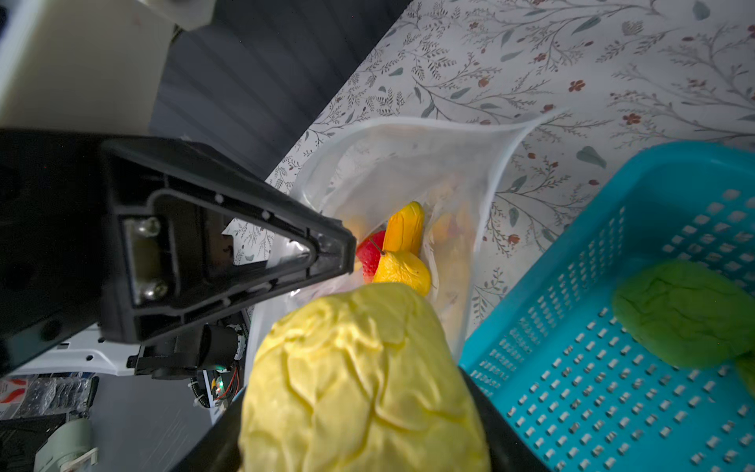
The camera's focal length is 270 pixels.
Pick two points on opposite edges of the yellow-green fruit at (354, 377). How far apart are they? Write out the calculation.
True span ≈ 4.9 cm
Edge pixels: (250, 377), (461, 377)
Span in the image = 461 − 250 = 211 px
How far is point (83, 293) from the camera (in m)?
0.091
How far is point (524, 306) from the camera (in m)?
0.192
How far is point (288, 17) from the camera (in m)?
0.505
